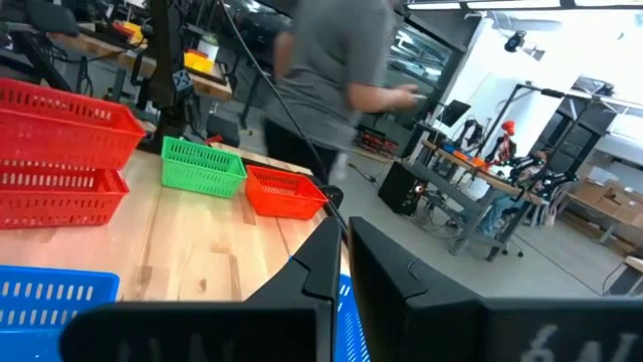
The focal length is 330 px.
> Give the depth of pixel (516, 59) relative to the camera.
Around 388.1 centimeters.
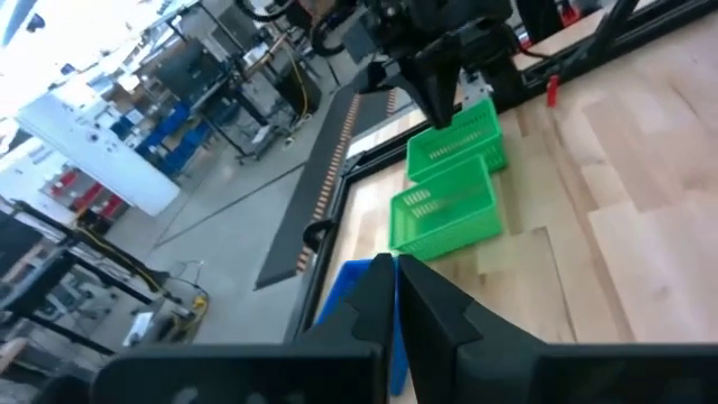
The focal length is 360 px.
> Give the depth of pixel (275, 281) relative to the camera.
Around 245.2 centimeters.
